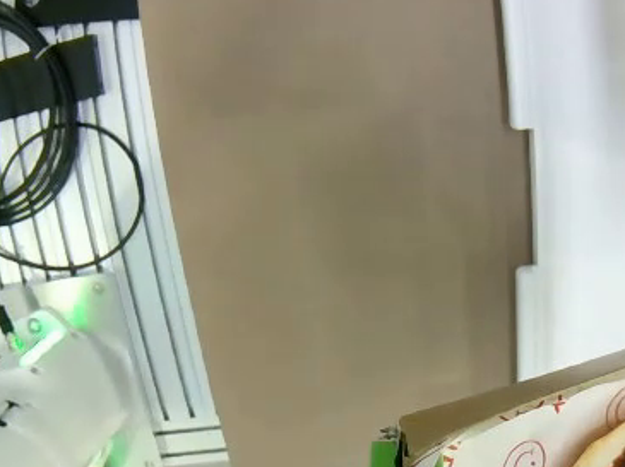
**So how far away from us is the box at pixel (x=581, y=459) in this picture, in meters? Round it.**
0.16m

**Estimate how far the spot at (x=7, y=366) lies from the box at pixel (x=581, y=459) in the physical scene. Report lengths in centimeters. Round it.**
54cm

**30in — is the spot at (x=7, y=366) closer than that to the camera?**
yep

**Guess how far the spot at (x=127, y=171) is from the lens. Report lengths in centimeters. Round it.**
59cm

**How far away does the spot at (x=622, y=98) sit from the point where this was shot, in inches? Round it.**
16in

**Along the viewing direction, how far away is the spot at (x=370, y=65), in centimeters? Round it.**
42cm

